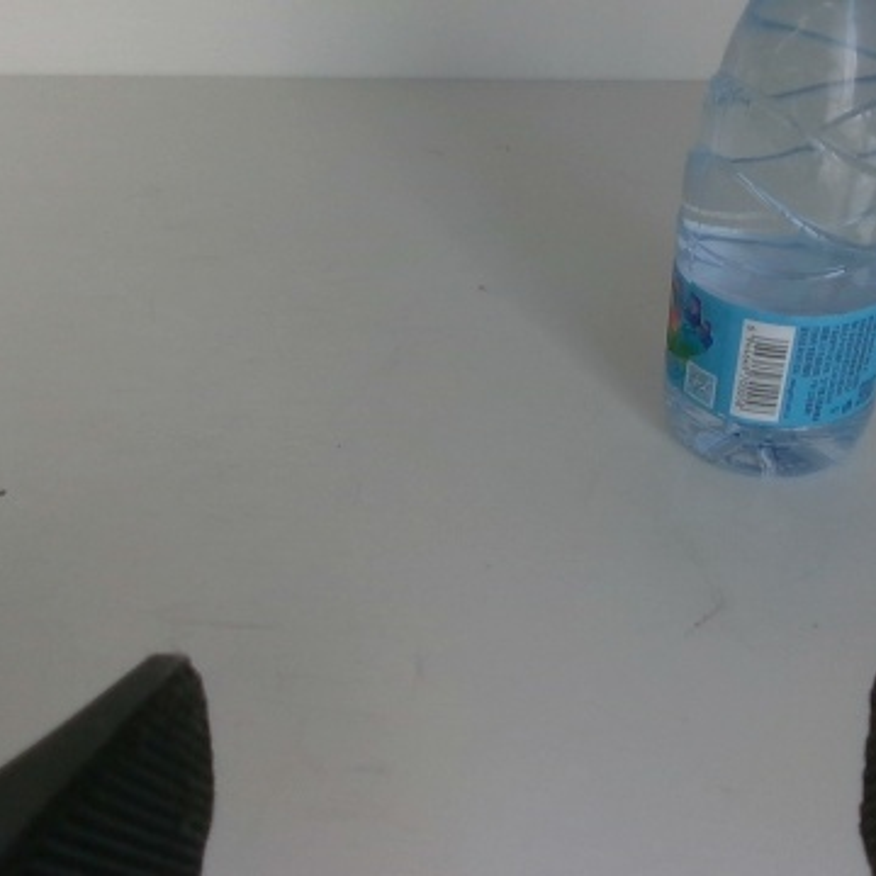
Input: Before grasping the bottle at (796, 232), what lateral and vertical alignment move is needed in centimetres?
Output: 7.5 cm to the right; 2.0 cm up
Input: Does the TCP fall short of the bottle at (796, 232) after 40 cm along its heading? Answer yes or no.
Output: No
